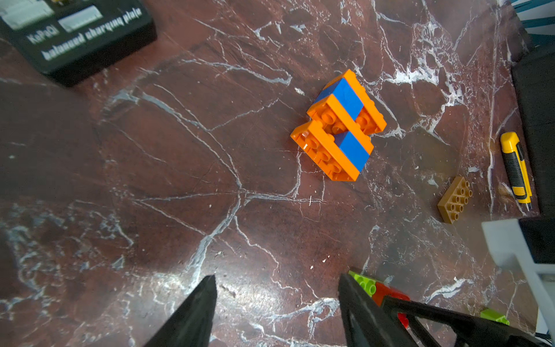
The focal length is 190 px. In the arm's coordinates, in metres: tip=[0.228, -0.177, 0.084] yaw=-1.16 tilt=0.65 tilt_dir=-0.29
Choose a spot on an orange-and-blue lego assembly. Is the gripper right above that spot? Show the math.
Orange-and-blue lego assembly: at (334, 139)
Spot straight below the gripper: (237, 239)
Offset right in the picture: about 0.076 m
Offset up in the picture: about 0.078 m
Picture right, in the arm's axes = (cos(yaw), sin(yaw)) = (cos(-1.16), sin(-1.16)) = (0.399, -0.917)
Picture up, in the arm's axes = (-sin(yaw), cos(yaw)) = (0.917, 0.399)
Move = offset right * picture right + offset up * picture up = 0.076 * (0.399, -0.917) + 0.078 * (0.917, 0.399) = (0.102, -0.039) m
Target = tip + move = (0.228, -0.177) + (0.102, -0.039) = (0.330, -0.216) m
Distance to move = sqrt(0.102^2 + (-0.039)^2) = 0.109 m
Lined up (within 0.02 m)? 0.109 >= 0.02, so no
